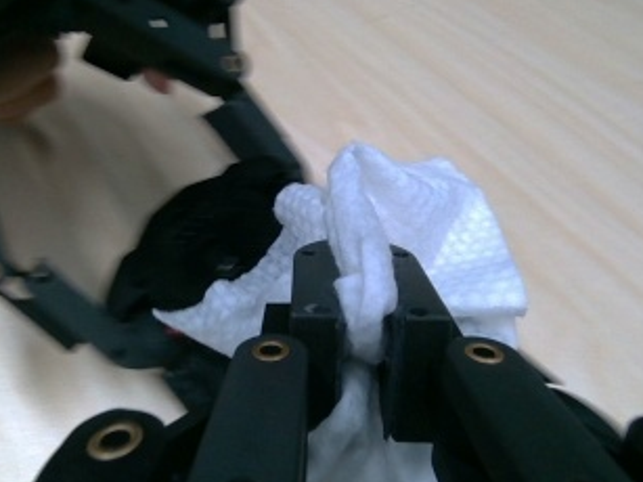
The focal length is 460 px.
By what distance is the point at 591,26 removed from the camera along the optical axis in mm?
300

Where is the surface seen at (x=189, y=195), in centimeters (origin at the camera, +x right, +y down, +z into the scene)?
(-4.2, -1.4, 14.3)

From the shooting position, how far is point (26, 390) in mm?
128

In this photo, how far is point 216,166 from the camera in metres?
0.188

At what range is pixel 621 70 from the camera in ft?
0.891

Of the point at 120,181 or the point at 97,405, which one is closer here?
the point at 97,405

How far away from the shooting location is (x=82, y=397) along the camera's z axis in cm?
12.9

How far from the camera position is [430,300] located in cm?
7.7

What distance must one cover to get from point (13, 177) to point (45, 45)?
65 mm

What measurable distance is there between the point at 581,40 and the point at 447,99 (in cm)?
12.1

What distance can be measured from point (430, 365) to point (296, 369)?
0.076 ft

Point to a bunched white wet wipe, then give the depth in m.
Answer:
[407,233], 0.106 m

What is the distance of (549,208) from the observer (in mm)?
197

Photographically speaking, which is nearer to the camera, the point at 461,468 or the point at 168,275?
the point at 461,468

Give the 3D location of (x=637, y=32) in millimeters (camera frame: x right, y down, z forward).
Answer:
(204, -135, 302)

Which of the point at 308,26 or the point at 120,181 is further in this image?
the point at 308,26

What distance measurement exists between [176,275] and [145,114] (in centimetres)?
11.0

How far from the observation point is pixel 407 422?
7.6 cm
